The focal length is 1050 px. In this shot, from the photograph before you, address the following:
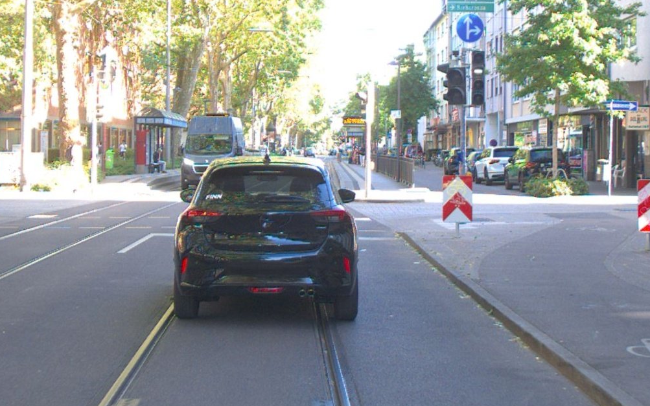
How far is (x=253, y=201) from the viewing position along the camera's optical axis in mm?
9112

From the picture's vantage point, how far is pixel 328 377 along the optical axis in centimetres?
719

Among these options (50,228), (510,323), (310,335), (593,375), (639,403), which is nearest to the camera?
(639,403)

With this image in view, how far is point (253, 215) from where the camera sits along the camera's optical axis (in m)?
9.01

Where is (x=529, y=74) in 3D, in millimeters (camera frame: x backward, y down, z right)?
(-35847, -4185, 6986)

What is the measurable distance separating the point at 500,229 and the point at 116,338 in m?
12.0

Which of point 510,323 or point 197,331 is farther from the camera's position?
point 510,323

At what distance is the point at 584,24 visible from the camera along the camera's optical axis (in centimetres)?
3416

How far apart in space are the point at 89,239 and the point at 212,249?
9.53m

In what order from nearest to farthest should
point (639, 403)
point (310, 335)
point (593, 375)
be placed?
point (639, 403), point (593, 375), point (310, 335)

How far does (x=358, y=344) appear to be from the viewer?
840 cm

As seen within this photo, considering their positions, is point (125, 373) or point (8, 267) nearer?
point (125, 373)

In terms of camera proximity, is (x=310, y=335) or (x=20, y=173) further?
(x=20, y=173)

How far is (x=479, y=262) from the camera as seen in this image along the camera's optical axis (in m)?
13.9

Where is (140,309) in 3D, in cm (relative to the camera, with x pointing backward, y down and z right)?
(-1002, 97, -176)

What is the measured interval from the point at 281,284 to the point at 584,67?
2856 cm

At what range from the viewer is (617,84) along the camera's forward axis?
116 feet

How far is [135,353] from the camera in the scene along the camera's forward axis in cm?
792

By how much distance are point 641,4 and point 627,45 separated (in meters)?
1.36

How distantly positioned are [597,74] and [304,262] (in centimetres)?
2826

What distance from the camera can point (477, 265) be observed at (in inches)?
532

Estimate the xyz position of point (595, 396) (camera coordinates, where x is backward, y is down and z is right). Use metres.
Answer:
(-6.82, 1.18, 1.73)

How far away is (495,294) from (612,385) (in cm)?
415
